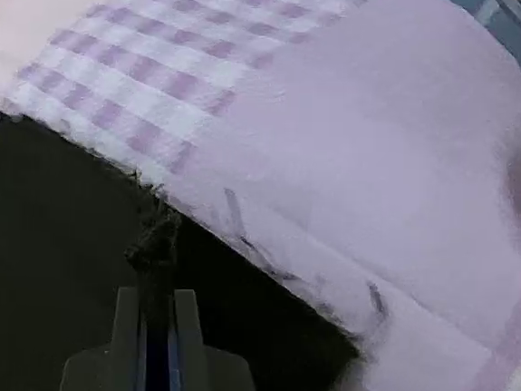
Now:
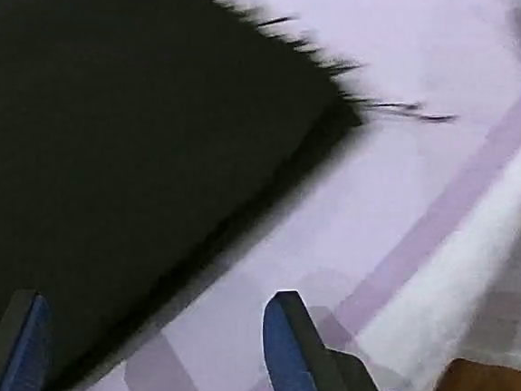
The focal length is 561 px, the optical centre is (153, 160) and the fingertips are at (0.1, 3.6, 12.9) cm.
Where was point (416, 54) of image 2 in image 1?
[410, 269]
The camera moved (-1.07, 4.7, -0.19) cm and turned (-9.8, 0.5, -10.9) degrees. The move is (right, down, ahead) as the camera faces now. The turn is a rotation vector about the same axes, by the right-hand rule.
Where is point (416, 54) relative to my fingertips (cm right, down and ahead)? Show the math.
Match in image 1: (410, 269)
Lens distortion: too large to triangulate
Depth ≈ 14.3 cm
Right of the camera ≈ 7.4 cm
Down from the camera ≈ -3.0 cm
Offset = (right, down, depth) − fingertips = (7.4, -3.0, 14.3) − (0.1, 3.6, 12.9) = (7.3, -6.6, 1.4) cm
Between the fingers? no
